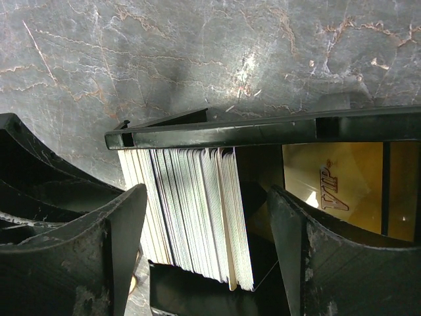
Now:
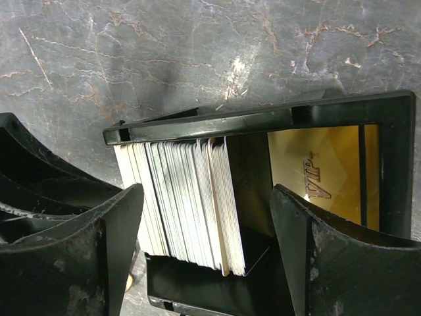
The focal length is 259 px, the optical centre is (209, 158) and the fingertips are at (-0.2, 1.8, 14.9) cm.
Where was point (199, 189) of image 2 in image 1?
[207, 198]
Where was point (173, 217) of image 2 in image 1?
[178, 225]
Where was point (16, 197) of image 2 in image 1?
[17, 204]
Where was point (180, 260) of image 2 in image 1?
[185, 270]
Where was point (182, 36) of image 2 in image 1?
[192, 31]
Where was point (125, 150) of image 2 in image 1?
[129, 155]
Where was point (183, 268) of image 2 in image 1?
[188, 278]
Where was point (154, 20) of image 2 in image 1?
[162, 14]
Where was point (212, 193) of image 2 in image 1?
[220, 203]
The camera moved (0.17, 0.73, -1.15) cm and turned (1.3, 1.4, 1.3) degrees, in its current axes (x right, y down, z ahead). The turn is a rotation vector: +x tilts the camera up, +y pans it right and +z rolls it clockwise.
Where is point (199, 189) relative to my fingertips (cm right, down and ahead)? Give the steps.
Same point in image 1: (207, 198)
Lens distortion: small
Corrected for the turn = (207, 198) rotated by (-1.3, -1.4, -1.3) degrees = (202, 204)
Parallax in y = 204 - 189 = 15 px
Pixels from centre = 204 - 158 = 46 px
Depth = (focal length * move down - pixels from centre * move ahead) / parallax = (259 * 0.73 - 46 * (-1.15)) / 15 = (189.07 - (-52.9)) / 15 = 241.97 / 15 = 16.1 cm
Right of the camera = (x - centre x) * depth / focal length = (199 - 209) * 16.1 / 259 = -0.6 cm
Down from the camera = (y - centre y) * depth / focal length = (189 - 158) * 16.1 / 259 = 1.9 cm
Offset = (right, down, depth) - fingertips = (-0.6, 1.9, 16.1) - (-0.2, 1.8, 14.9) = (-0.4, 0.1, 1.2) cm
Would closing now pinch that exact spot? maybe
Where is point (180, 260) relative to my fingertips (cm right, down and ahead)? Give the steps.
Same point in image 1: (185, 270)
Lens distortion: small
Corrected for the turn = (185, 270) rotated by (-1.3, -1.4, -1.3) degrees = (181, 278)
Parallax in y = 278 - 260 = 18 px
Pixels from centre = 278 - 158 = 120 px
Depth = (focal length * move down - pixels from centre * move ahead) / parallax = (259 * 0.73 - 120 * (-1.15)) / 18 = (189.07 - (-138)) / 18 = 327.07 / 18 = 18.2 cm
Right of the camera = (x - centre x) * depth / focal length = (180 - 209) * 18.2 / 259 = -2.0 cm
Down from the camera = (y - centre y) * depth / focal length = (260 - 158) * 18.2 / 259 = 7.2 cm
Offset = (right, down, depth) - fingertips = (-2.0, 7.2, 18.2) - (-0.2, 1.8, 14.9) = (-1.8, 5.4, 3.3) cm
Would closing now pinch that exact spot? no
